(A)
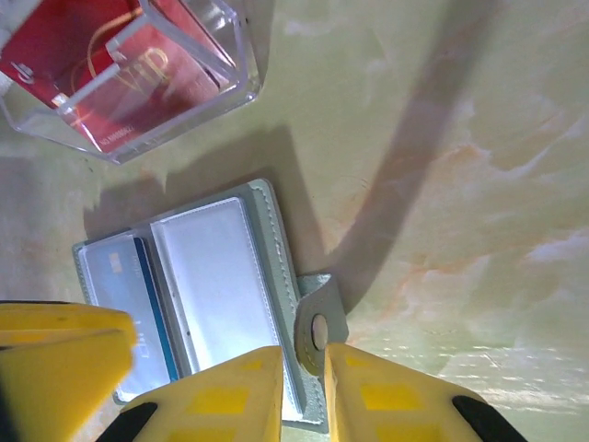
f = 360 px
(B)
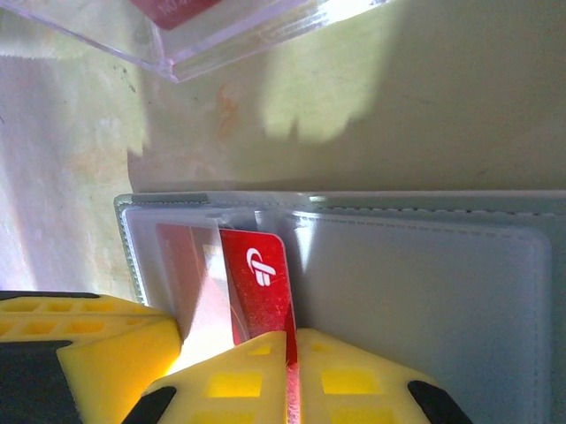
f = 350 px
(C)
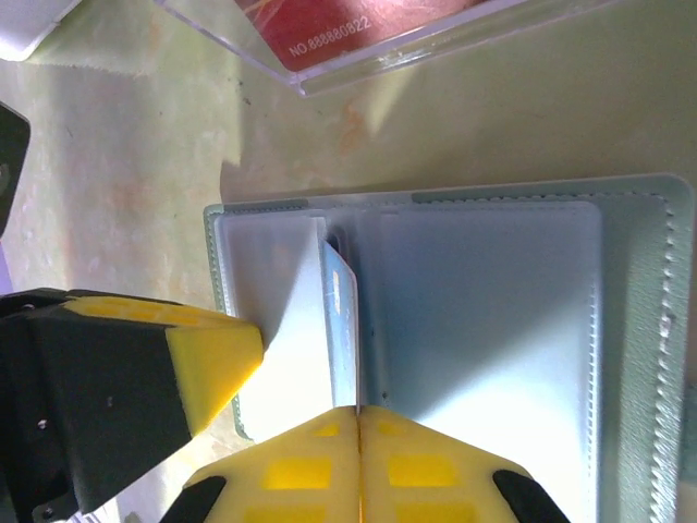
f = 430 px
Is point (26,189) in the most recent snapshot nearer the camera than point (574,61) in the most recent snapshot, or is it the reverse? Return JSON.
{"result": "point (574,61) in the most recent snapshot"}
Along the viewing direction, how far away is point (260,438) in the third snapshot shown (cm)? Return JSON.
{"result_cm": 19.0}
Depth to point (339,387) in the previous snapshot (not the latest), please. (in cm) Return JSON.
{"result_cm": 7.2}
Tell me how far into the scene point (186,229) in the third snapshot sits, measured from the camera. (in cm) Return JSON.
{"result_cm": 20.1}
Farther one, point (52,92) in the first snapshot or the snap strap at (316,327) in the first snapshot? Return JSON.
{"result": "point (52,92) in the first snapshot"}
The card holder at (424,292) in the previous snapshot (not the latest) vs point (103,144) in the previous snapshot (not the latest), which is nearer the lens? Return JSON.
{"result": "card holder at (424,292) in the previous snapshot (not the latest)"}
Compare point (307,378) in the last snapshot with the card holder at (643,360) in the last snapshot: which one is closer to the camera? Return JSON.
{"result": "card holder at (643,360) in the last snapshot"}
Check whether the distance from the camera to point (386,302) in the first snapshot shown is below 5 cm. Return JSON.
{"result": false}
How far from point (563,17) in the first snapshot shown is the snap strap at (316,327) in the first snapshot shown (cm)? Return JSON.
{"result_cm": 10.4}
